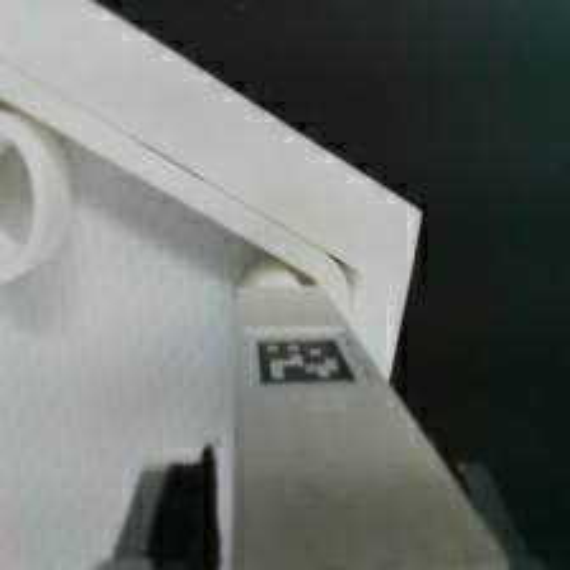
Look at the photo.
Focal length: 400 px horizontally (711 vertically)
[request] Find the distance between pixel (x=207, y=423) and the camera.
[reply] 18.0cm.
[request] How far into the scene is pixel (x=507, y=484), counting from the camera?
[reply] 20.7cm.
[request] Which of these two is further from the camera: pixel (x=44, y=367), pixel (x=192, y=151)?
[reply] Pixel (x=44, y=367).
[request] How far is pixel (x=197, y=250) from me, looking through this camera?
[reply] 17.3cm.
[request] What's the camera depth reading for pixel (x=67, y=171)?
[reply] 15.9cm.
[request] How far from the camera would you say pixel (x=133, y=326) is?
[reply] 17.2cm.
